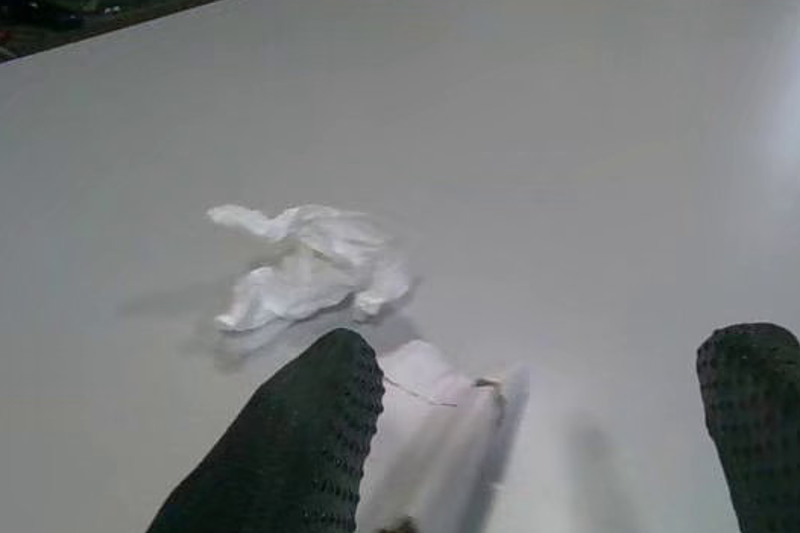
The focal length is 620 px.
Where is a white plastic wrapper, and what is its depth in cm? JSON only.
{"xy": [334, 257], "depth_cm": 22.9}
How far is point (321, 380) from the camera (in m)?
0.08
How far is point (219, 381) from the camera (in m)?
0.22
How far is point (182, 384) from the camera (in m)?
0.22
